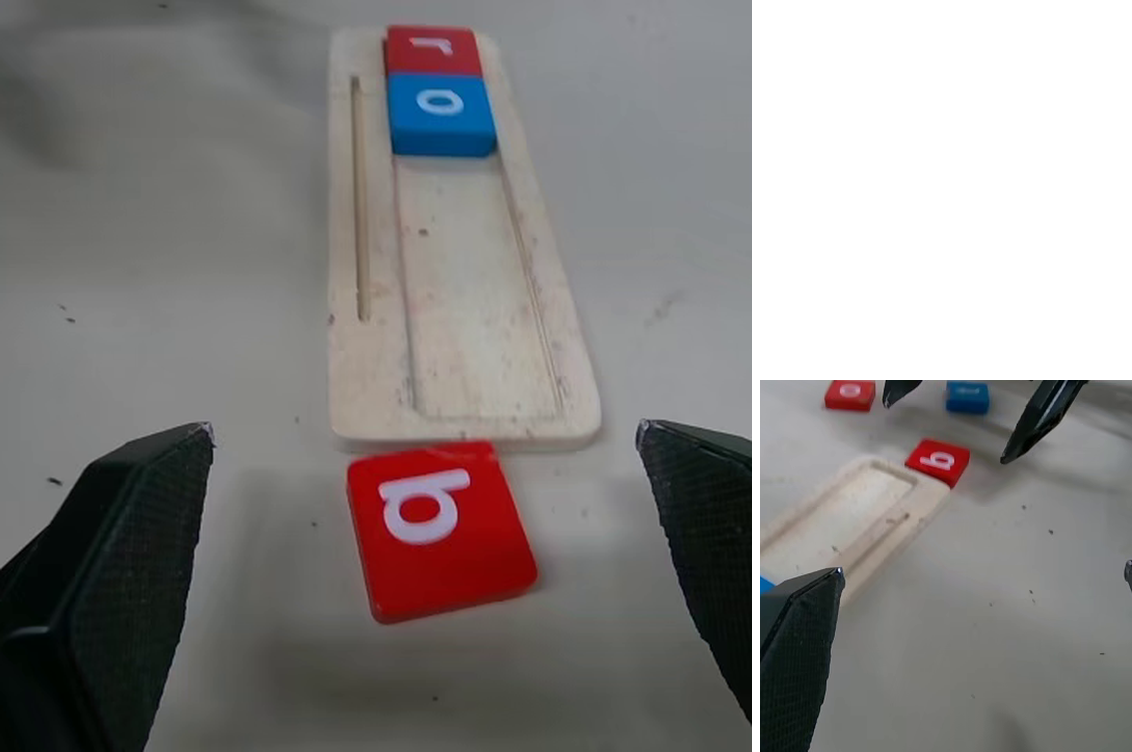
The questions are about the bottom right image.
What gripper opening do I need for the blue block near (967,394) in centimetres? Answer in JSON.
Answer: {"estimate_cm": 3.1}
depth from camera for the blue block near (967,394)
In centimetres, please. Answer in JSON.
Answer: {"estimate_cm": 29.0}
